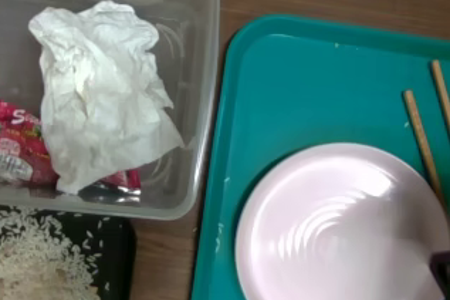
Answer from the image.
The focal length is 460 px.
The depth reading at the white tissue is 15 inches.
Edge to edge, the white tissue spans 4 inches.
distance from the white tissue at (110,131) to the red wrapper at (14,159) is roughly 3 inches
